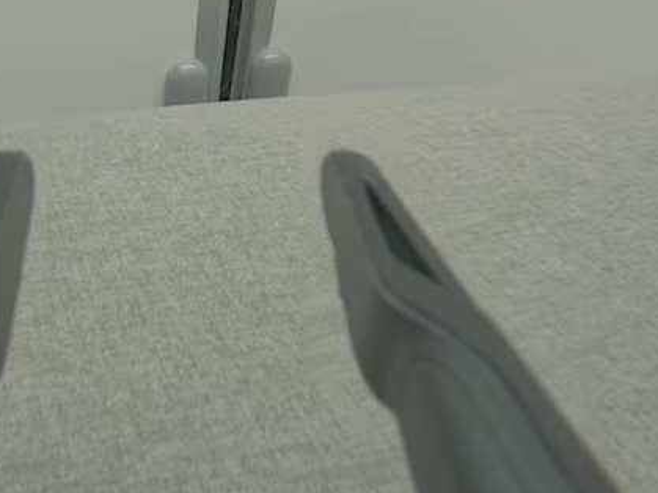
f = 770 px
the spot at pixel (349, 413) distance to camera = 184 millimeters
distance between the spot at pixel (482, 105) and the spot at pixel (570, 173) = 70 millimeters
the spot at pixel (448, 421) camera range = 76 millimeters
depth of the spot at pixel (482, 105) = 357 millimeters
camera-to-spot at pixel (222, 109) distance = 322 millimeters
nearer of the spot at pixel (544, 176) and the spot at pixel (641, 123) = The spot at pixel (544, 176)
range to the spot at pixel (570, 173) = 301 millimeters
